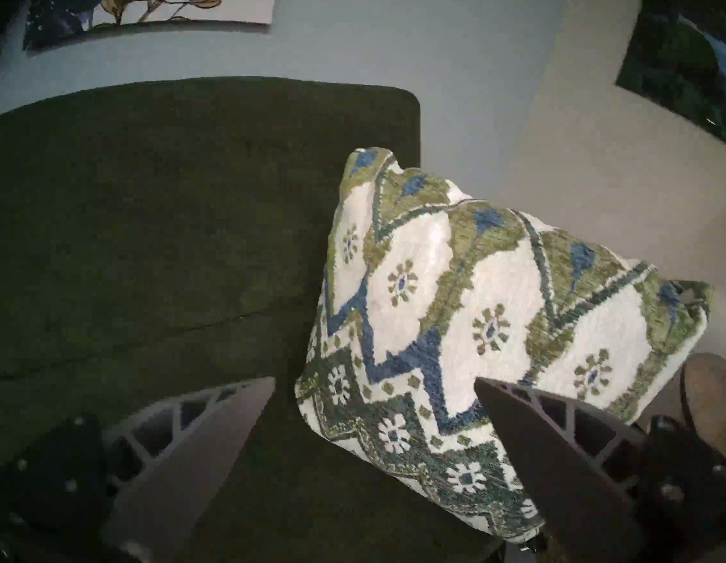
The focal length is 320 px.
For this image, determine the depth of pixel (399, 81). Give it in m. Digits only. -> 0.986
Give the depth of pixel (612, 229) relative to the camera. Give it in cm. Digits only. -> 116.4
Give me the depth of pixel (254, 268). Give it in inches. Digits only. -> 23.4
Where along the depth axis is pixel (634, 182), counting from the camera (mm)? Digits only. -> 1044
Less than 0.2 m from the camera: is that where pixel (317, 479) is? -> no
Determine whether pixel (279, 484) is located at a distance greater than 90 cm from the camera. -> no
